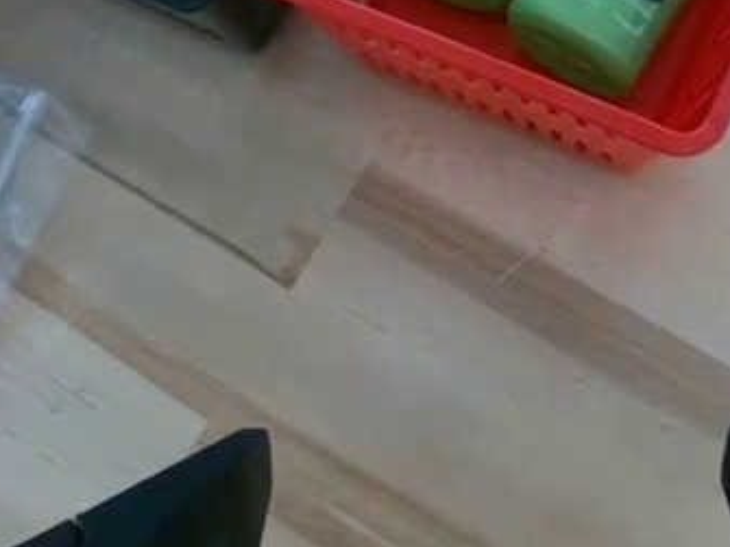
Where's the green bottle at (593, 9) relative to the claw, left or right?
Right, judging by the image.

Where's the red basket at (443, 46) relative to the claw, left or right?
Left, judging by the image.

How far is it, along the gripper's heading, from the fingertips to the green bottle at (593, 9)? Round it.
Still 4 in.

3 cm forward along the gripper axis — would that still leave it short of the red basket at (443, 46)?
Yes

